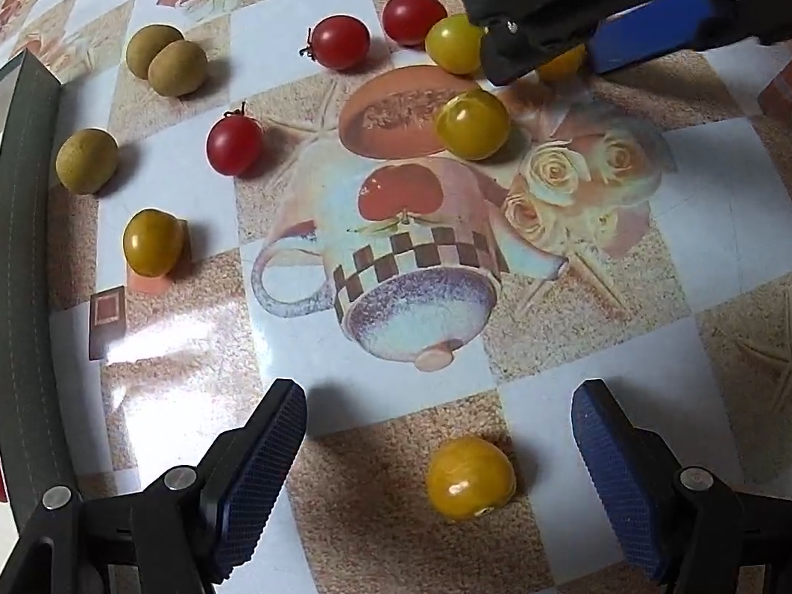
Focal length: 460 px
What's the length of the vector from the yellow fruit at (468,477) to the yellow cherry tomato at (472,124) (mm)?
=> The estimated distance from the yellow cherry tomato at (472,124) to the yellow fruit at (468,477) is 96 millimeters.
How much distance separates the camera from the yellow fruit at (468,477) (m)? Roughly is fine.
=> From the viewpoint of this photo, the yellow fruit at (468,477) is 0.10 meters away.
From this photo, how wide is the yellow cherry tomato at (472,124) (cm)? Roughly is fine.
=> The yellow cherry tomato at (472,124) is roughly 2 centimeters across.
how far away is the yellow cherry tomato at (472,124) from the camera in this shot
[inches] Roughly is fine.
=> The depth of the yellow cherry tomato at (472,124) is 5 inches.
